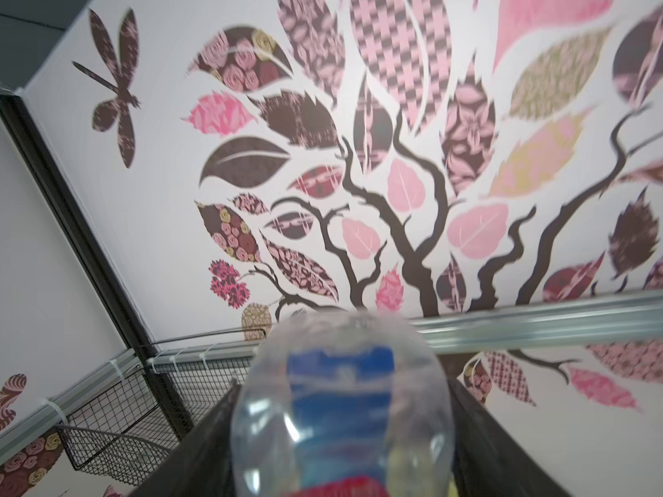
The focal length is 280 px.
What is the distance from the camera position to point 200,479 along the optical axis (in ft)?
0.227

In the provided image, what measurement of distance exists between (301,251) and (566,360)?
1.139ft

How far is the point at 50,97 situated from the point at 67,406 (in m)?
0.498

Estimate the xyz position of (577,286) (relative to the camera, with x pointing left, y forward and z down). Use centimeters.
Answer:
(-25.6, 28.0, 3.6)

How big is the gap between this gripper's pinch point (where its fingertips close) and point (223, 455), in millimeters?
37

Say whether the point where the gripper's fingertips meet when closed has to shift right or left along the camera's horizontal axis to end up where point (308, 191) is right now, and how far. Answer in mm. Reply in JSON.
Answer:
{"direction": "left", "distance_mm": 32}

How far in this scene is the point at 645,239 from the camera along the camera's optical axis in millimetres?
243

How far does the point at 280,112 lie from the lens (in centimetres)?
33.6

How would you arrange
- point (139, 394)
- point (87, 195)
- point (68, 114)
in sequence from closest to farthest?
point (68, 114), point (87, 195), point (139, 394)

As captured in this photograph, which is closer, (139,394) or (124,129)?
(124,129)

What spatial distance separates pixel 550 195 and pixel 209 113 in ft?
1.352

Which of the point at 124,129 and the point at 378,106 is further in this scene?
the point at 124,129

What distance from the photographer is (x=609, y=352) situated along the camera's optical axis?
29.4 centimetres

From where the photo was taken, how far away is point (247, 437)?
8.1 centimetres

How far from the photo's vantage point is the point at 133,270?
0.575m

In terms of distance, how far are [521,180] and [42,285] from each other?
0.762 m

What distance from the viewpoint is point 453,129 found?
27.0cm

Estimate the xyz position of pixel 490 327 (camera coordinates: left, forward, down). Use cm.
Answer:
(-17.3, 29.9, 8.0)

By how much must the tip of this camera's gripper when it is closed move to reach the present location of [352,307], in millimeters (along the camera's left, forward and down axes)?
(-27, 306, 31)

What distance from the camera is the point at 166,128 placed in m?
0.414

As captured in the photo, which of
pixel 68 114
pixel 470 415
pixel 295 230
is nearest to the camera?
pixel 470 415

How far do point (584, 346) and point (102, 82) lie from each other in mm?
729

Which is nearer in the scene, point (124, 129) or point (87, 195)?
point (124, 129)

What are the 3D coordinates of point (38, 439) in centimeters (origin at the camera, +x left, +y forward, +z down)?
(48.3, 49.8, 29.6)

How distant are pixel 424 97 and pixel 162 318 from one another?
0.607 m

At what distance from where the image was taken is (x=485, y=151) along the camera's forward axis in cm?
26.6

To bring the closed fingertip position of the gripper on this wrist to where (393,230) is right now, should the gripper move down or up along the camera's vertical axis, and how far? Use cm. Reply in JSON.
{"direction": "up", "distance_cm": 6.8}
